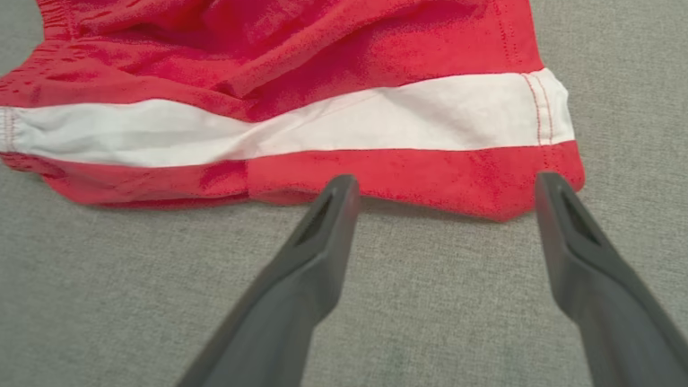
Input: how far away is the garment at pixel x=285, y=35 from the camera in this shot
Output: Approximately 23.4 cm
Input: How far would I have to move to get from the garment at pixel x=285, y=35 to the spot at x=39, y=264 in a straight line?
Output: Approximately 16.8 cm
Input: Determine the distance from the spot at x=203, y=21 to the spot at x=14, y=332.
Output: Approximately 17.9 cm
